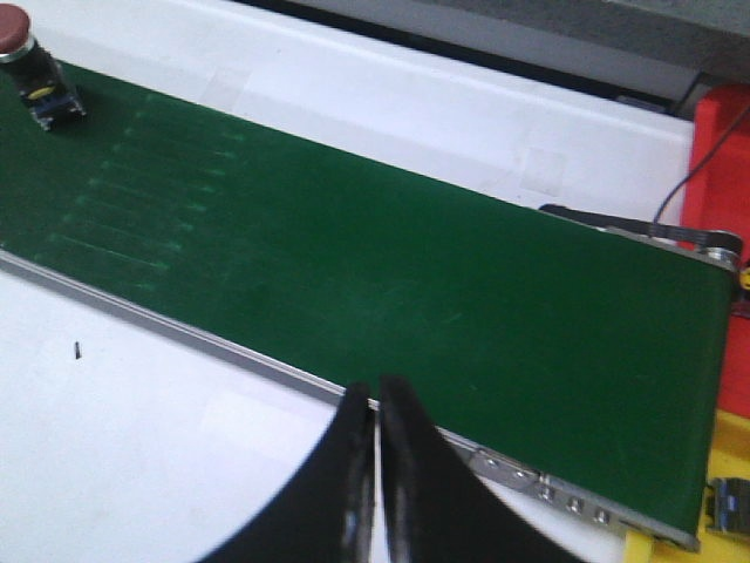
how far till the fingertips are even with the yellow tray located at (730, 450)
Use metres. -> approx. 0.199 m
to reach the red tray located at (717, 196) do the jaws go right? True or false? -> true
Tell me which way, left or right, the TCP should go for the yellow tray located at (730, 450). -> right
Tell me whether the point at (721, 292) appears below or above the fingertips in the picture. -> above
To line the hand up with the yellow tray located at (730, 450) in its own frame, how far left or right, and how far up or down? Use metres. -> right: 0.216 m, down: 0.160 m
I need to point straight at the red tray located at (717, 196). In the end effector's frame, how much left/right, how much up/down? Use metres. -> right: 0.253 m, down: 0.032 m
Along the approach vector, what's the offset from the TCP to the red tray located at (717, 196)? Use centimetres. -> approx. 33.0 cm
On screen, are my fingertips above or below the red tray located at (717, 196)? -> below
